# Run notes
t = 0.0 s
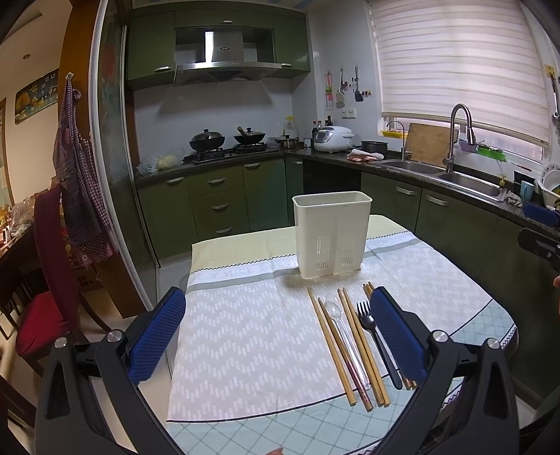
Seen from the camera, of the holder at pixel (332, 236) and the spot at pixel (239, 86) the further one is the spot at pixel (239, 86).
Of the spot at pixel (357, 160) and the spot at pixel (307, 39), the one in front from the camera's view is the spot at pixel (357, 160).
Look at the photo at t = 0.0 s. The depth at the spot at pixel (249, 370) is 0.27 m.
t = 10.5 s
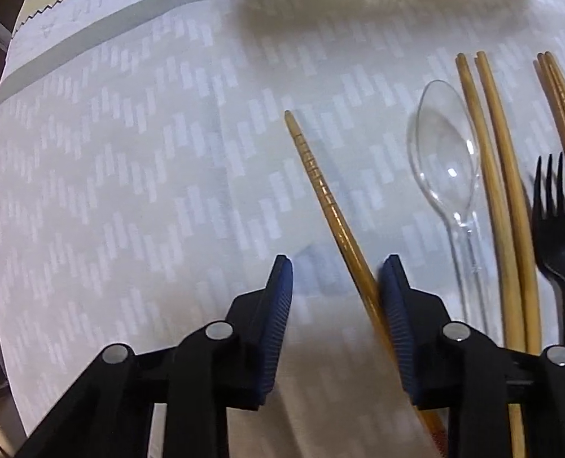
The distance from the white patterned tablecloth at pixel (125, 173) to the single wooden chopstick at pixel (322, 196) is 0.09 m.
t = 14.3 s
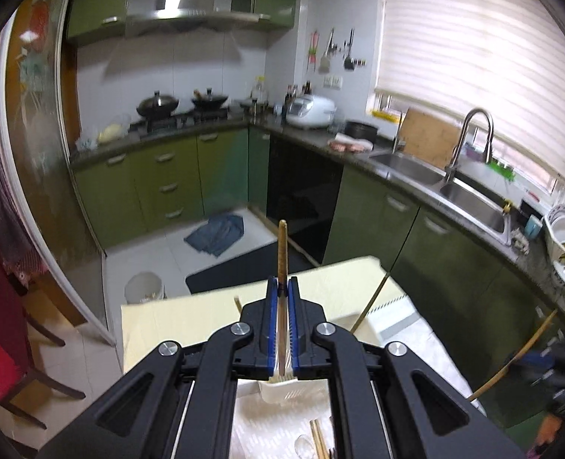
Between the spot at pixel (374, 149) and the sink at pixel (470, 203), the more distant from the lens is the spot at pixel (374, 149).
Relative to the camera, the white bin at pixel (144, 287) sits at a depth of 1.08 m.
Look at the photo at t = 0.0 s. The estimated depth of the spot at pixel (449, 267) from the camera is 0.41 m.
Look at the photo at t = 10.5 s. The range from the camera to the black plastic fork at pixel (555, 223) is 0.12 m.
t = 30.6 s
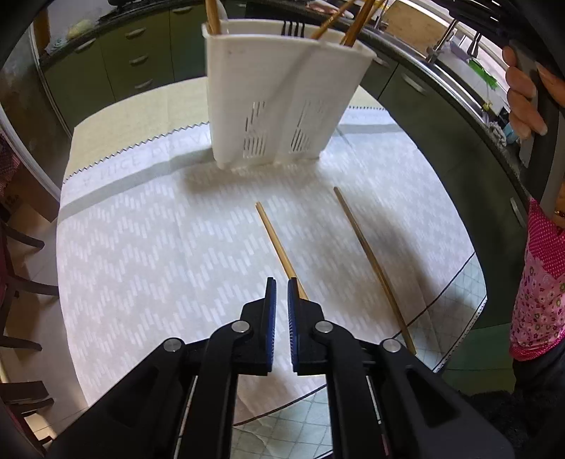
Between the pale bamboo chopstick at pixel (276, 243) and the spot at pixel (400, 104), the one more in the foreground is the pale bamboo chopstick at pixel (276, 243).
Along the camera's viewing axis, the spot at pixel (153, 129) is 0.25 m out.
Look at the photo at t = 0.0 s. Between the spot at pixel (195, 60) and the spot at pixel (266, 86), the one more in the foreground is the spot at pixel (195, 60).
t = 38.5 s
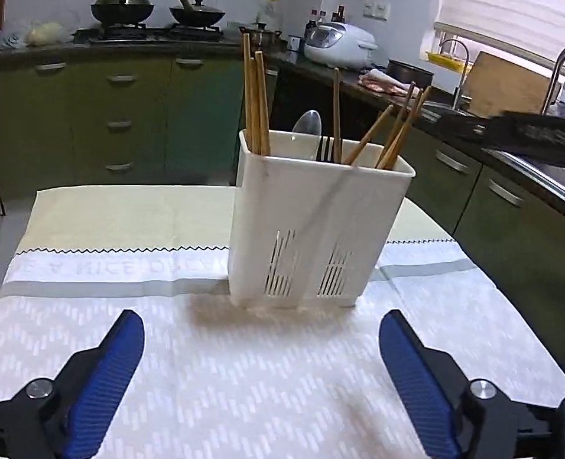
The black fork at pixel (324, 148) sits 0.32 m from the camera.
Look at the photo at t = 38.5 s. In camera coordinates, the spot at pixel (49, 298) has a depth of 0.30 m.
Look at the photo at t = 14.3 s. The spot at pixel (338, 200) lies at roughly 1.11 m from the camera.
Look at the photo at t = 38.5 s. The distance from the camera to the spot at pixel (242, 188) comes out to 0.28 m.
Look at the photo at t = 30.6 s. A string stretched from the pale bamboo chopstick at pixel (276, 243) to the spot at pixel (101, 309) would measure 0.20 m.
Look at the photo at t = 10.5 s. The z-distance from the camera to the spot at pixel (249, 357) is 0.08 m.
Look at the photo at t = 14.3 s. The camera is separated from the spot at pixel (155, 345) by 0.34 m.
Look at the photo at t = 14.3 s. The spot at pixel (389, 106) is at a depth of 1.25 m.
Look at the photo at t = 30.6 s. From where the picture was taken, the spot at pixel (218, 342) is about 0.07 m away.
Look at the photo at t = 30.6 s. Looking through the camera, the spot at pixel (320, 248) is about 0.23 m away.
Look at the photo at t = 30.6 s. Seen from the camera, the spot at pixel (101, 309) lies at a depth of 0.15 m.
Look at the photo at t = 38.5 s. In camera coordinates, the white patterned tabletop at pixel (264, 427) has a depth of 0.25 m.
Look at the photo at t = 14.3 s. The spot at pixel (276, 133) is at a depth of 1.32 m.
